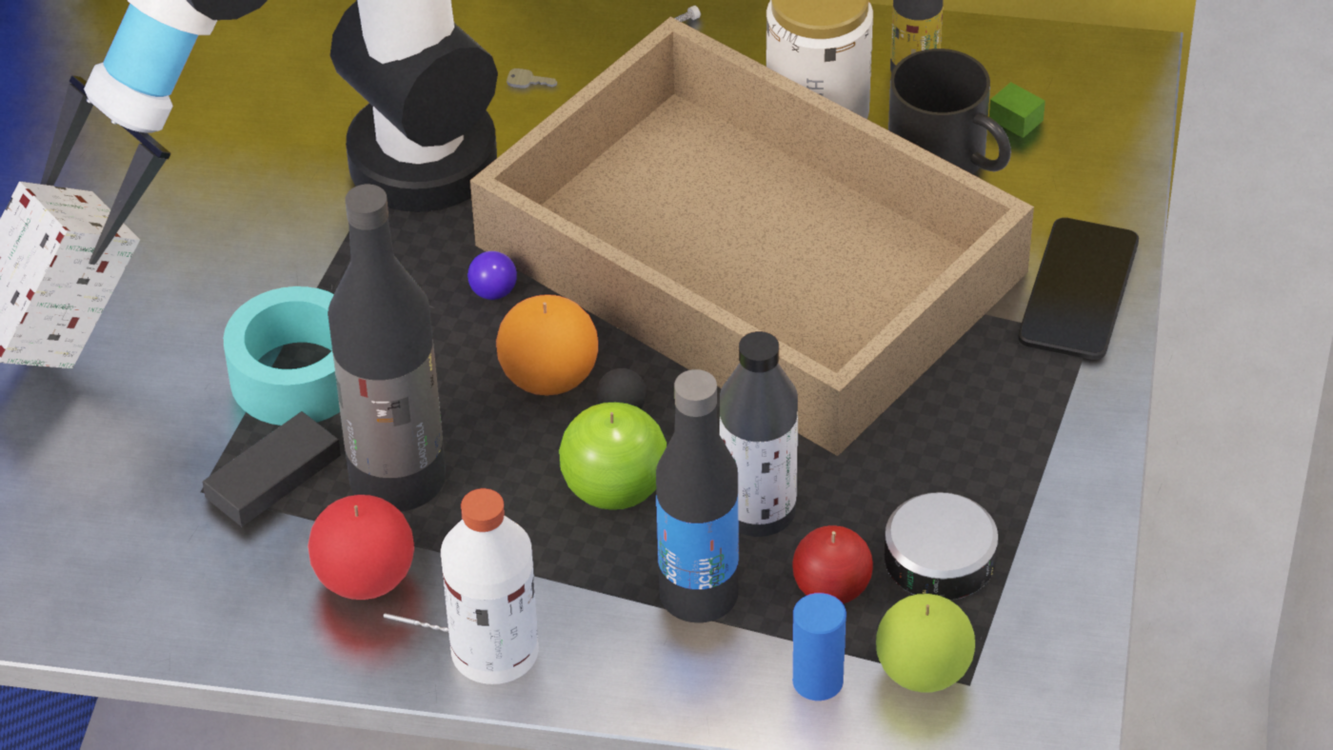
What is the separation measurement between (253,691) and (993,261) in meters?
0.692

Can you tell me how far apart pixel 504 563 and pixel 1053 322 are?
56.4 cm

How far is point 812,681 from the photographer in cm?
244.7

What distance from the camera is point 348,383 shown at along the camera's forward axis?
2503 millimetres

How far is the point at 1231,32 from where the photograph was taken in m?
4.318

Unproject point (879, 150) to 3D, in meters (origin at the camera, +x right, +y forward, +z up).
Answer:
(0.177, 2.776, 0.186)

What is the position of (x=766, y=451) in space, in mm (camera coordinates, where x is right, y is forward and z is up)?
(75, 2502, -57)

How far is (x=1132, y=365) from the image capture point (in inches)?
105.94

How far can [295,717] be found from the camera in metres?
2.491

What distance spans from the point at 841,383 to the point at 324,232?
0.498 metres

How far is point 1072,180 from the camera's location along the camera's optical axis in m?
2.839

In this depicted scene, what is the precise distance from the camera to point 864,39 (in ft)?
9.207

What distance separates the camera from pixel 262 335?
106.26 inches

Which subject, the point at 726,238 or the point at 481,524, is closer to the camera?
the point at 481,524

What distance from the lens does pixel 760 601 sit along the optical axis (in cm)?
252.9

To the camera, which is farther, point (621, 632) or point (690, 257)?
point (690, 257)

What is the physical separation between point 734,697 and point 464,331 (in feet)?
1.426

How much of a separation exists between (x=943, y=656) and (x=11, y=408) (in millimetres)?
789

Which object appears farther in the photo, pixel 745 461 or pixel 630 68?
pixel 630 68

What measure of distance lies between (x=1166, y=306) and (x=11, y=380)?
1.709m

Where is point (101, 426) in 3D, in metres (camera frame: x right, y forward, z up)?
(-0.450, 2.664, -0.041)
